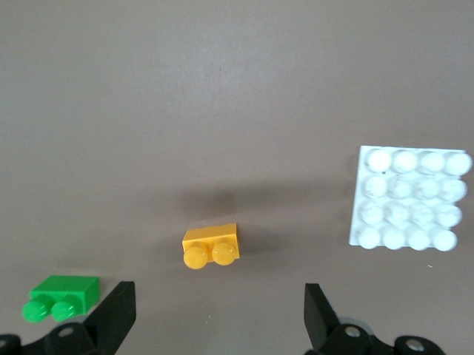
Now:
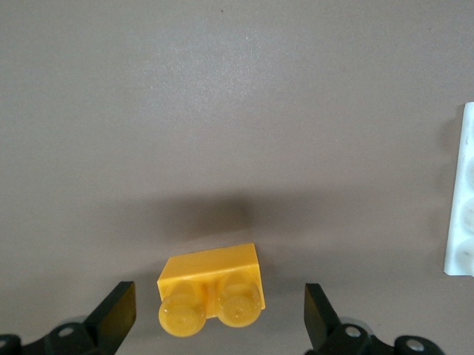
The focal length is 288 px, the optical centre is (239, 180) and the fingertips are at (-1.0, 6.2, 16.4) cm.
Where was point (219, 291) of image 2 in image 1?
[214, 247]
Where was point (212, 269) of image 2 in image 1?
[212, 236]
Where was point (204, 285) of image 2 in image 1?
[207, 244]
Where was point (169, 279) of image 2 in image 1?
[188, 241]
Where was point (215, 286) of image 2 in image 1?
[213, 245]
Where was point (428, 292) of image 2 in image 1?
[339, 255]
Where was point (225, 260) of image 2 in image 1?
[219, 231]
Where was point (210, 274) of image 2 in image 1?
[210, 238]
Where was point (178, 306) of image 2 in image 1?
[193, 253]
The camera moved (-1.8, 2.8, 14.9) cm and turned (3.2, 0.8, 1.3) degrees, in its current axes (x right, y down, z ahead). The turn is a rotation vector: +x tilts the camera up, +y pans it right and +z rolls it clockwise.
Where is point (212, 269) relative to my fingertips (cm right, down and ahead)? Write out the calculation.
In image 1: (212, 236)
Lens distortion: small, but there's too little parallax to triangulate reliably
Estimated depth ≈ 17.6 cm
Right of the camera = (x - centre x) * depth / focal length = (212 - 239) * 17.6 / 288 = -1.7 cm
Down from the camera = (y - centre y) * depth / focal length = (269 - 180) * 17.6 / 288 = 5.4 cm
Offset = (right, down, depth) - fingertips = (-1.7, 5.4, 17.6) - (-1.0, 6.2, 16.4) = (-0.7, -0.8, 1.2) cm
Would closing now pinch that exact spot? maybe
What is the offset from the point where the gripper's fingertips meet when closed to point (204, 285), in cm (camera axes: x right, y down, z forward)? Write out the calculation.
In image 1: (207, 244)
Lens distortion: small
Corrected for the turn = (207, 244) rotated by (-3.2, -0.8, -1.3) degrees = (204, 262)
Shift in y = 262 - 285 = -23 px
Pixels from centre = 262 - 180 = 82 px
Depth = (focal length * move down - pixels from centre * move ahead) / shift = (288 * 2.8 - 82 * 14.9) / (-23) = (806.4 - 1221.8) / (-23) = -415.4 / (-23) = 18.1 cm
Right of the camera = (x - centre x) * depth / focal length = (204 - 239) * 18.1 / 288 = -2.2 cm
Down from the camera = (y - centre y) * depth / focal length = (285 - 180) * 18.1 / 288 = 6.6 cm
Offset = (right, down, depth) - fingertips = (-2.2, 6.6, 18.1) - (-1.0, 6.2, 16.4) = (-1.2, 0.4, 1.7) cm
Would closing now pinch that exact spot? no
